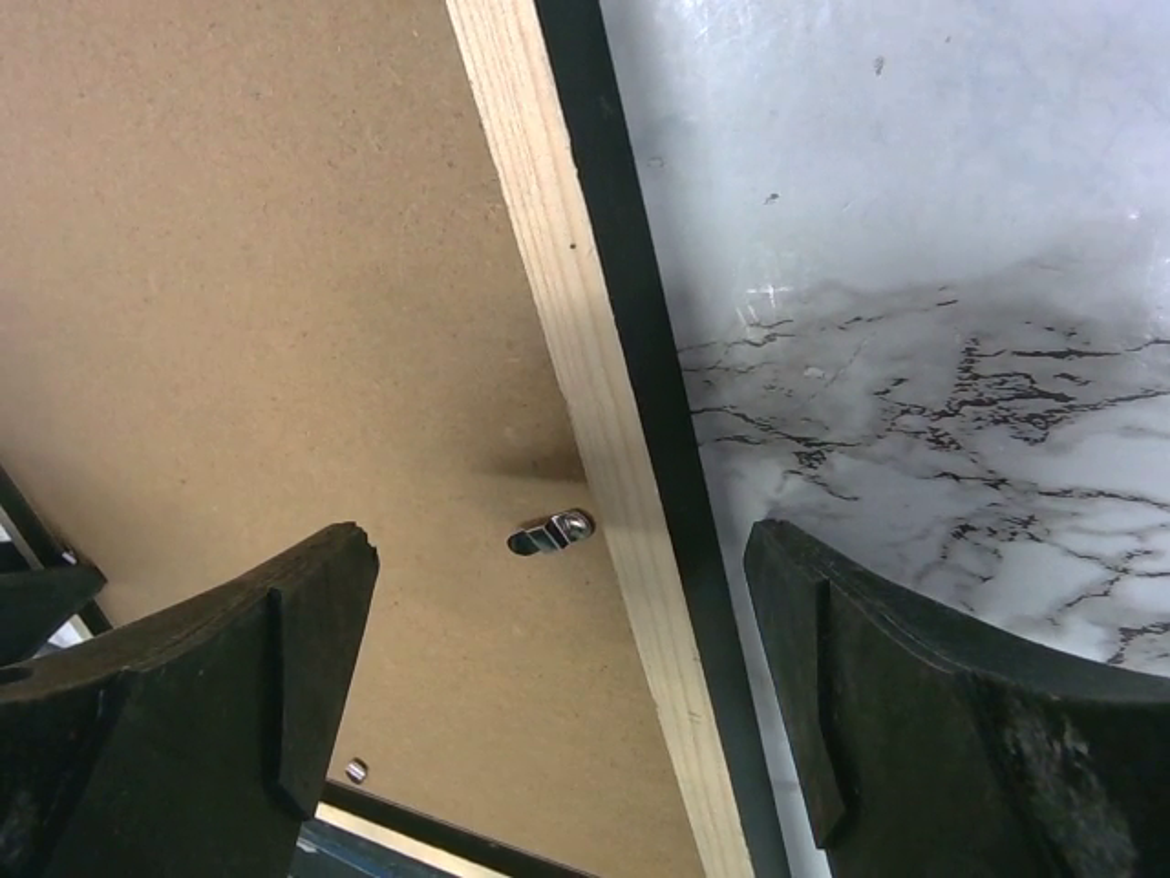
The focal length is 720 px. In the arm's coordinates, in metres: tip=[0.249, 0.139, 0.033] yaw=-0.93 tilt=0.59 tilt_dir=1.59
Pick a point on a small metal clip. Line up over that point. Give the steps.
Small metal clip: pixel (551, 535)
Spot straight below the gripper: (592, 503)
Offset right in the image ~ -0.010 m
Offset up in the image ~ -0.012 m
Image right, in the arm's axes = (cos(yaw), sin(yaw)) = (cos(-0.93), sin(-0.93)) = (0.598, -0.802)
Image up, in the arm's axes = (-sin(yaw), cos(yaw)) = (0.802, 0.598)
Move = offset right * image right + offset up * image up = -0.010 * (0.598, -0.802) + (-0.012) * (0.802, 0.598) = (-0.016, 0.001) m
Goal = tip + move = (0.249, 0.139) + (-0.016, 0.001) = (0.233, 0.140) m
Length of the move = sqrt((-0.016)**2 + 0.001**2) = 0.016 m
Lined up already (within 0.02 m)? 0.016 < 0.02, so yes
